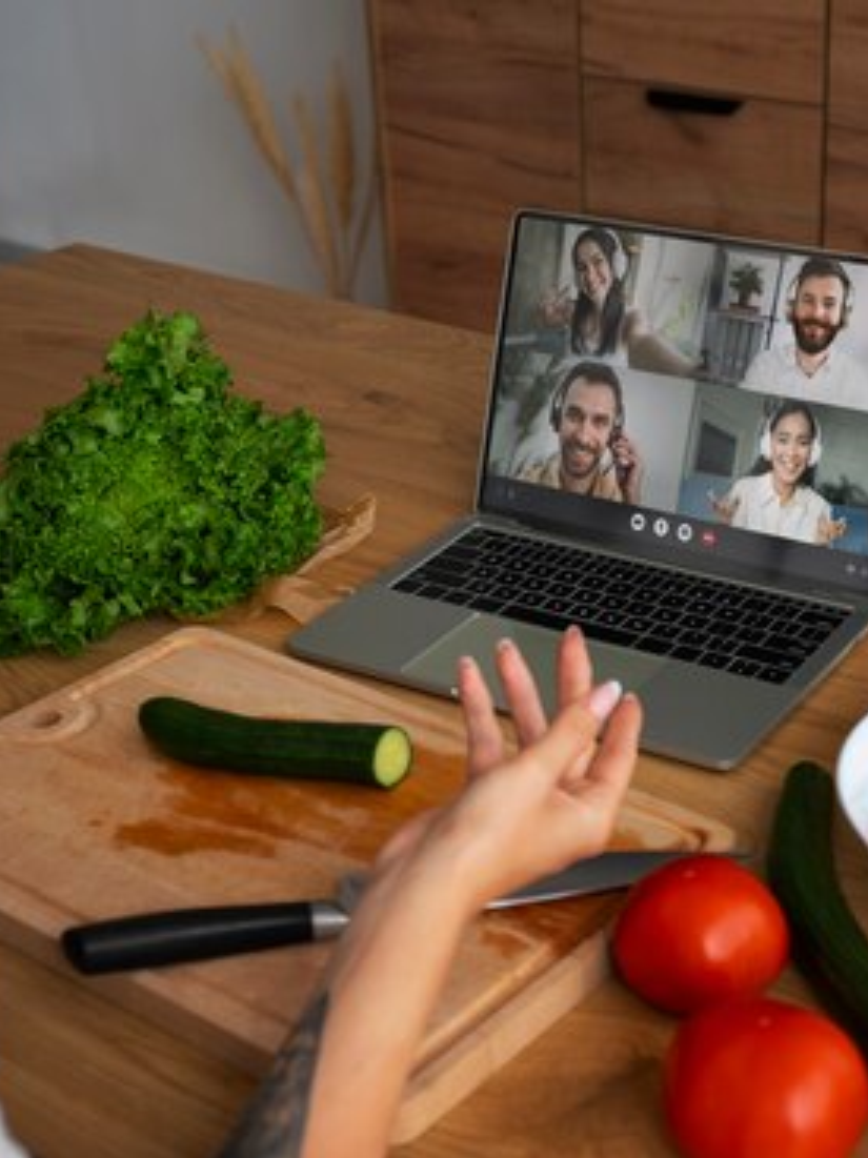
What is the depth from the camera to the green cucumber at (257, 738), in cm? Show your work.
Opposite edges: (138, 725), (413, 762)
Physical size parallel to the image plane ≈ 18.5 cm
Size in the image = √((413 − 138)² + (762 − 725)²) = 277 px
Focal length ≈ 1940 px
Distance = focal length × physical size ÷ size in the image = 1940 × 18.5 ÷ 277 = 129.6 cm
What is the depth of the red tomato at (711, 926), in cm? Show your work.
Opposite edges: (612, 936), (790, 936)
Physical size parallel to the image plane ≈ 10.0 cm
Size in the image = 790 − 612 = 178 px
Distance = focal length × physical size ÷ size in the image = 1940 × 10.0 ÷ 178 = 109.0 cm
